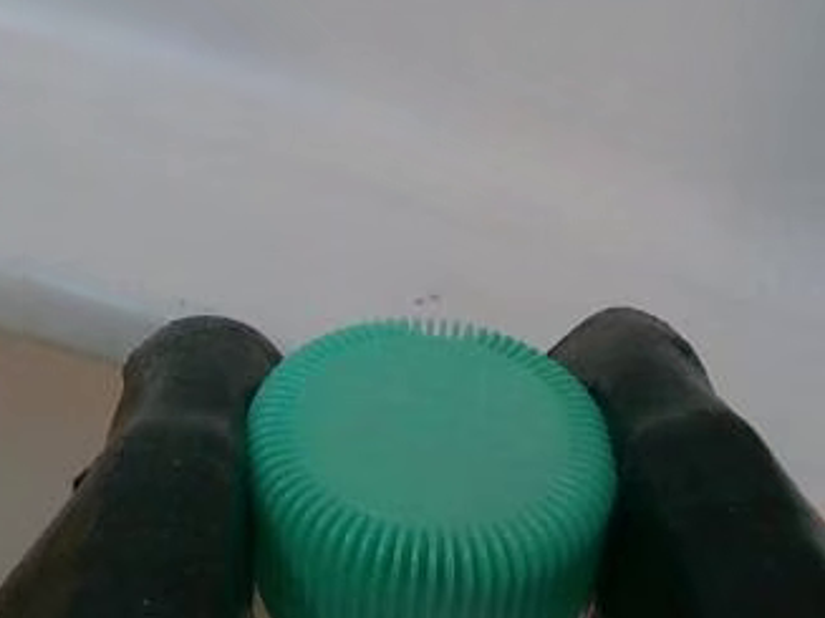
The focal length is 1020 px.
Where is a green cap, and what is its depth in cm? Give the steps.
Pixel: (432, 467)
Opposite edges: (258, 509), (609, 509)
Size in the image = 609 − 258 = 351 px
Real size ≈ 2.7 cm
Distance = focal length × real size ÷ size in the image = 1020 × 2.7 ÷ 351 = 7.8 cm
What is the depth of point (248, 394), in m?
0.09
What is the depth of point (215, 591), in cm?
6.5
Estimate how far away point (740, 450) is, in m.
0.07
